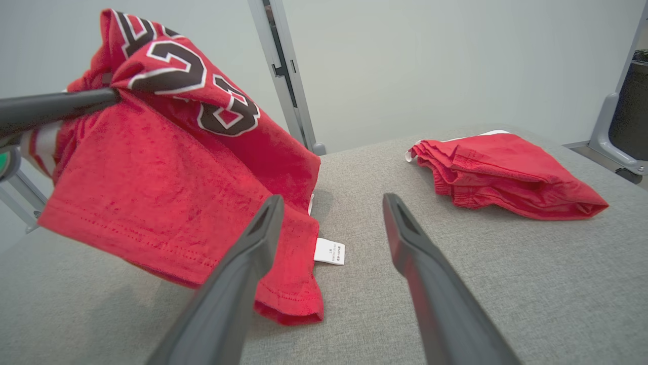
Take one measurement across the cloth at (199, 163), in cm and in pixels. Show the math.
Actual span ≈ 15.1 cm
Endpoints: (153, 273), (234, 84)
Apparent span = √((234 − 153)² + (273 − 84)²) = 206 px
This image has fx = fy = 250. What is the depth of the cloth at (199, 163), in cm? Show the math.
Depth = focal length × actual span / apparent span = 250 × 15.1 / 206 = 18.3 cm
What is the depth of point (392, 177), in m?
0.358
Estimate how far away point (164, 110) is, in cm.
18.7
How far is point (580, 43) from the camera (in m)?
0.688
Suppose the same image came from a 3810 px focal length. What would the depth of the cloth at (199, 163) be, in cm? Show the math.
Depth = focal length × actual span / apparent span = 3810 × 15.1 / 206 = 279.3 cm
